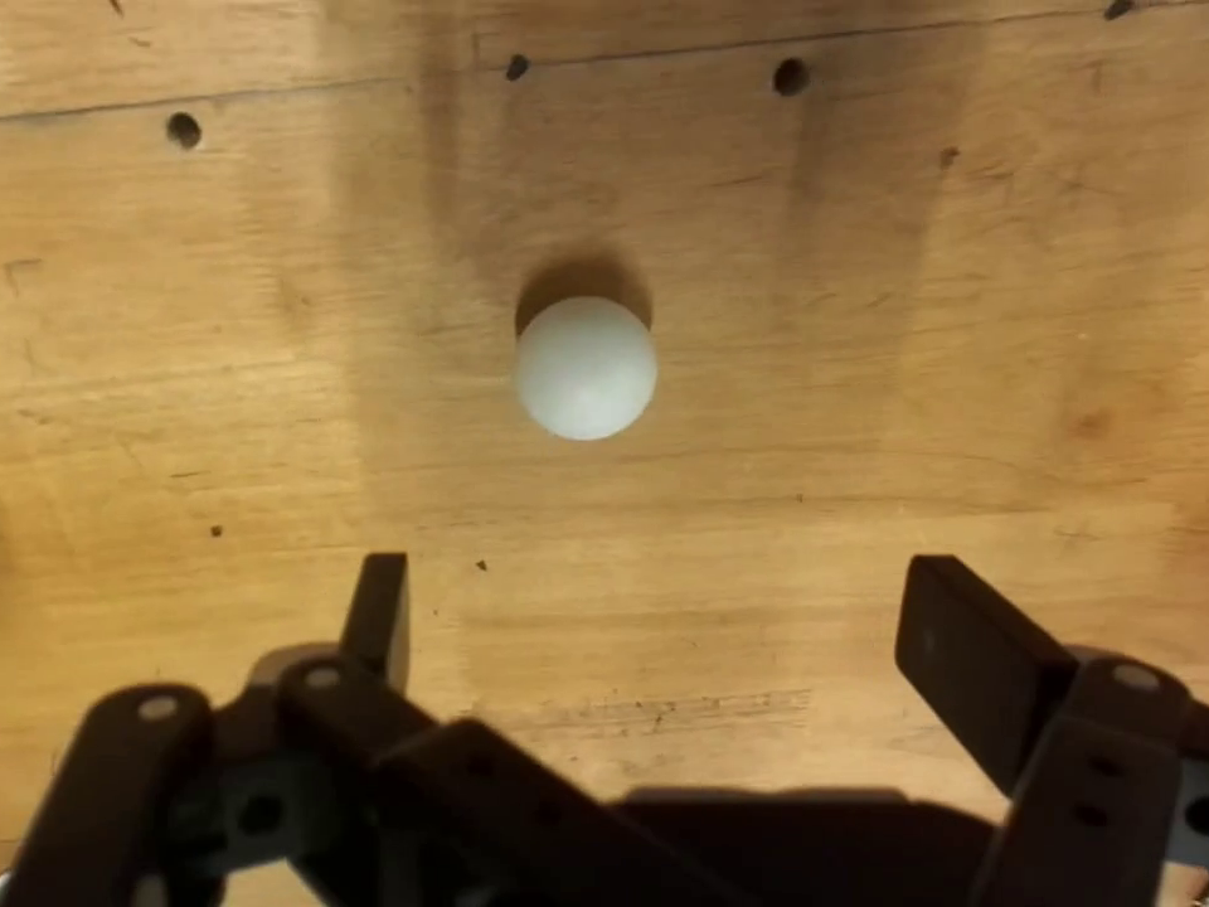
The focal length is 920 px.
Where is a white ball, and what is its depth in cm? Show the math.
Pixel: (588, 367)
Opposite edges: (586, 297), (586, 439)
Apparent size = 439 − 297 = 142 px
Physical size ≈ 3.8 cm
Distance = focal length × physical size / apparent size = 920 × 3.8 / 142 = 24.6 cm
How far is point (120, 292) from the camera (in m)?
0.27
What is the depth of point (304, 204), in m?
0.26
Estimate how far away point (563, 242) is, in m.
0.26
